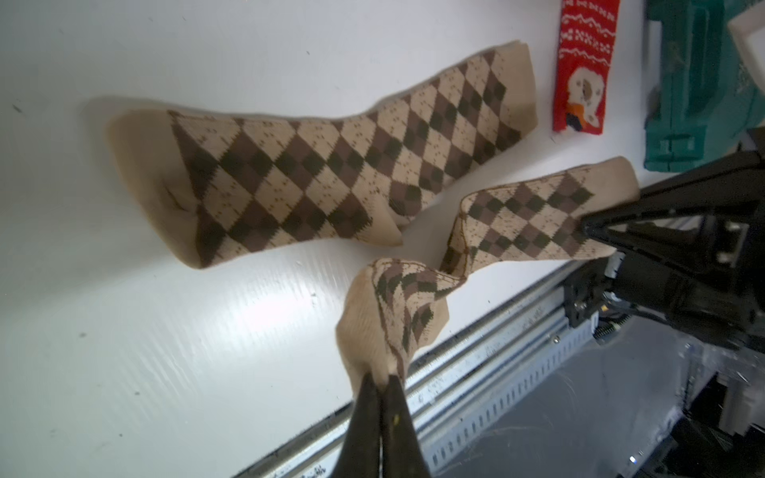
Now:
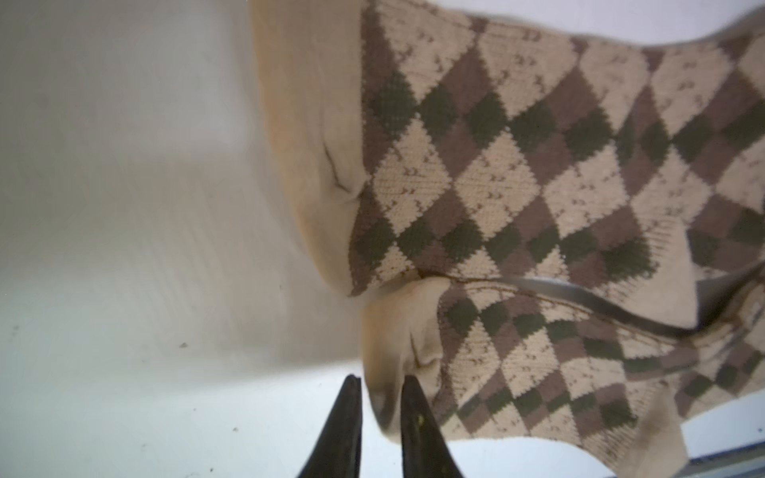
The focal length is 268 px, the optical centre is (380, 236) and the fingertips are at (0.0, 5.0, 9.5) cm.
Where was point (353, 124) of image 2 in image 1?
[182, 176]
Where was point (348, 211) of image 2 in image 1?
[191, 221]
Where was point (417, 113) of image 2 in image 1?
[218, 165]
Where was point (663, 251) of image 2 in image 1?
[372, 211]
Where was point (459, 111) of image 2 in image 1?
[244, 161]
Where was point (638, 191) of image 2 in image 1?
[353, 185]
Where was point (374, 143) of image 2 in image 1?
[198, 183]
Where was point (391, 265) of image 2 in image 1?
[227, 247]
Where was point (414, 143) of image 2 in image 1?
[222, 180]
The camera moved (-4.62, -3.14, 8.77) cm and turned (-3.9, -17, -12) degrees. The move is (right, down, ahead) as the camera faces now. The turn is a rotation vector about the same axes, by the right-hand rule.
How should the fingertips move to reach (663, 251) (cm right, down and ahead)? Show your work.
In image 1: (372, 211)
Lens distortion: small
Without the rotation = (372, 211) rotated by (3.9, 17, 12) degrees = (461, 199)
Disparity in x = 461 - 663 = -202 px
Pixels from centre = 461 - 380 = 81 px
Depth = (focal length * move right - pixels from centre * move ahead) / disparity = (268 * (-4.62) - 81 * 8.77) / (-202) = (-1238.16 - 710.37) / (-202) = -1948.53 / (-202) = 9.6 cm
Right of the camera = (x - centre x) * depth / focal length = (663 - 380) * 9.6 / 268 = 10.1 cm
Down from the camera = (y - centre y) * depth / focal length = (251 - 236) * 9.6 / 268 = 0.5 cm
From the fingertips = (right, down, depth) - fingertips = (10.1, 0.5, 9.6) - (0.0, 5.0, 9.5) = (10.1, -4.5, 0.1) cm
Between the fingers? no
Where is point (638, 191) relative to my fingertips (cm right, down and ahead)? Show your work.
In image 1: (353, 185)
Lens distortion: small
Without the rotation = (353, 185) rotated by (3.9, 17, 12) degrees = (447, 168)
Disparity in x = 447 - 638 = -191 px
Pixels from centre = 447 - 380 = 67 px
Depth = (focal length * move right - pixels from centre * move ahead) / disparity = (268 * (-4.62) - 67 * 8.77) / (-191) = (-1238.16 - 587.59) / (-191) = -1825.75 / (-191) = 9.6 cm
Right of the camera = (x - centre x) * depth / focal length = (638 - 380) * 9.6 / 268 = 9.2 cm
Down from the camera = (y - centre y) * depth / focal length = (191 - 236) * 9.6 / 268 = -1.6 cm
From the fingertips = (right, down, depth) - fingertips = (9.2, -1.6, 9.6) - (0.0, 5.0, 9.5) = (9.2, -6.6, 0.1) cm
Between the fingers? no
